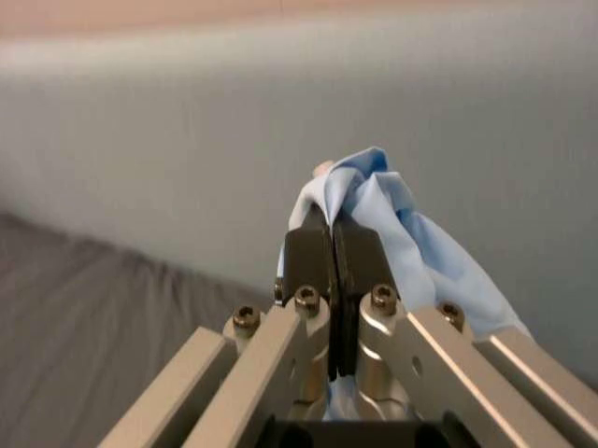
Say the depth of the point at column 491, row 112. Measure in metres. approximately 0.350 m
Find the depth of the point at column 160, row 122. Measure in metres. approximately 0.572 m
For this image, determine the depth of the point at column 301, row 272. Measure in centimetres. approximately 10.5 cm
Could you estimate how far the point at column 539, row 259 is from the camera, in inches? approximately 15.6 in
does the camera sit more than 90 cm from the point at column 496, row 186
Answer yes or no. no
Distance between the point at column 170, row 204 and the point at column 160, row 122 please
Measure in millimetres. approximately 140 mm
